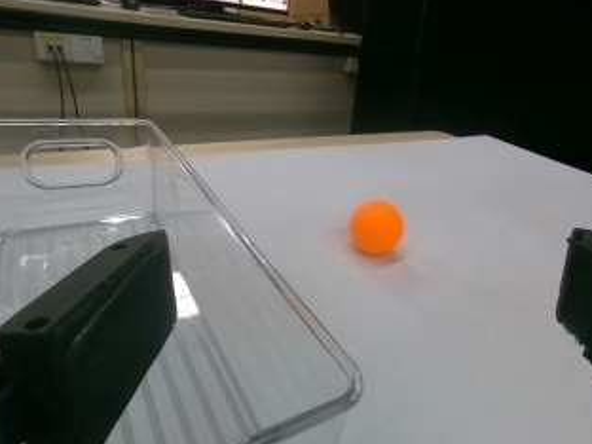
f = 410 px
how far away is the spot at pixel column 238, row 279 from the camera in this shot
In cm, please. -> ~18.1 centimetres
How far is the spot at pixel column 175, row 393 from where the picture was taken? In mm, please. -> ~185 millimetres
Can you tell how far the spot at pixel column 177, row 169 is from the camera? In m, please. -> ~0.239 metres
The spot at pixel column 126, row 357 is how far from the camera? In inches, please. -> ~2.8 inches
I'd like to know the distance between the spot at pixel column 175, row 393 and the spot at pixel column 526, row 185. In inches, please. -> ~18.3 inches
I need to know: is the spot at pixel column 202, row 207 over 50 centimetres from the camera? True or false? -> False
